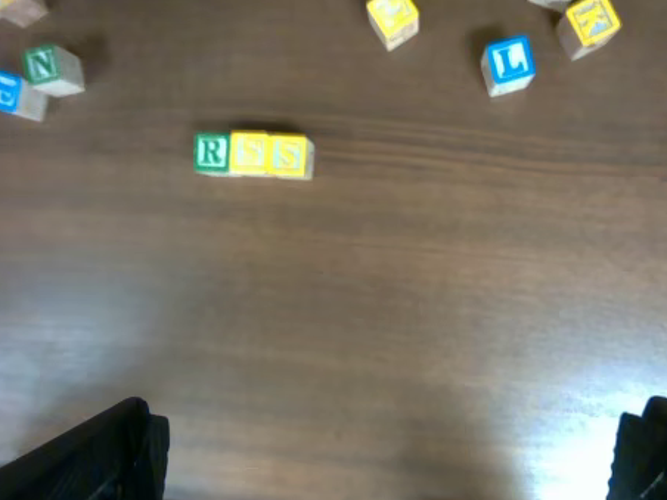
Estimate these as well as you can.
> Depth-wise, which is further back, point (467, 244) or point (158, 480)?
point (467, 244)
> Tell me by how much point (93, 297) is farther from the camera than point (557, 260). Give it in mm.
roughly 72 millimeters
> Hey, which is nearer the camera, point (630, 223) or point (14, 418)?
point (630, 223)
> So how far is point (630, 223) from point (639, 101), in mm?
roughly 97 millimeters
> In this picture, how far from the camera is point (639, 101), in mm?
roughly 361 millimeters
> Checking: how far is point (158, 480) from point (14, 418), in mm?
roughly 464 millimeters
